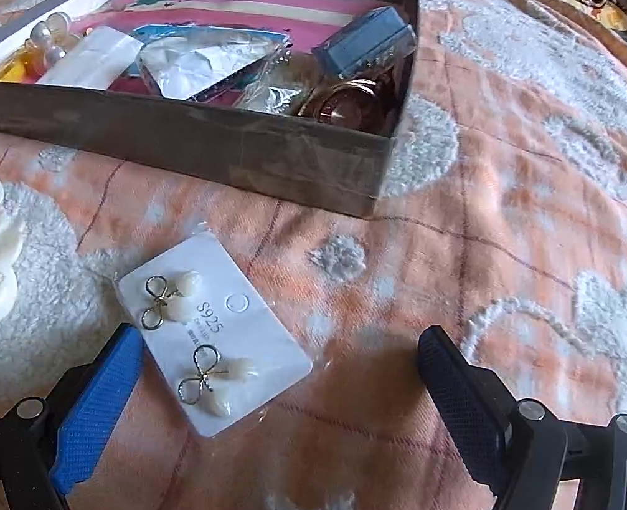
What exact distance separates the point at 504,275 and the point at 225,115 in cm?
12.0

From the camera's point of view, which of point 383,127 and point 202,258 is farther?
point 383,127

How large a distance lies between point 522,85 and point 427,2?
0.184 m

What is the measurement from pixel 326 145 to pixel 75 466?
119 millimetres

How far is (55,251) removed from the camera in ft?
0.441

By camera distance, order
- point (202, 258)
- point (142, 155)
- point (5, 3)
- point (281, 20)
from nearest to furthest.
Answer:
point (202, 258)
point (142, 155)
point (281, 20)
point (5, 3)

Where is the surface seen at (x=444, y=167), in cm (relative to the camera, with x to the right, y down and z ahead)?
(6.1, -3.9, 16.6)

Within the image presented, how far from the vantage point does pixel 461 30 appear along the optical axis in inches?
11.59

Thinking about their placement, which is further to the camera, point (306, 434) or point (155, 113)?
point (155, 113)

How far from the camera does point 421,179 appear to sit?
0.160 metres

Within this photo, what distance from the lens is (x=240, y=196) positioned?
0.504 ft

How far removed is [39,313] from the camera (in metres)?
0.120

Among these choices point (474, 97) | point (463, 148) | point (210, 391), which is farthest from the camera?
point (474, 97)

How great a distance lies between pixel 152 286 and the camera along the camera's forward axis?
11.8 centimetres

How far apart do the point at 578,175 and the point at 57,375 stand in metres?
0.264

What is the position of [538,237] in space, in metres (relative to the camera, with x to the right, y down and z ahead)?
(0.100, -0.006, 0.148)

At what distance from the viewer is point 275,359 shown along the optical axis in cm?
10.9

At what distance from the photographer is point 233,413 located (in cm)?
9.8

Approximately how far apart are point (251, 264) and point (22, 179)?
12.8 cm

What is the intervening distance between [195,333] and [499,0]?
0.584m

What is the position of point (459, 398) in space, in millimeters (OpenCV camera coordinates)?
(37, 36, 87)

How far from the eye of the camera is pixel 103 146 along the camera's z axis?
15.4cm

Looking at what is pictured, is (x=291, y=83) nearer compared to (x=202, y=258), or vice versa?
(x=202, y=258)
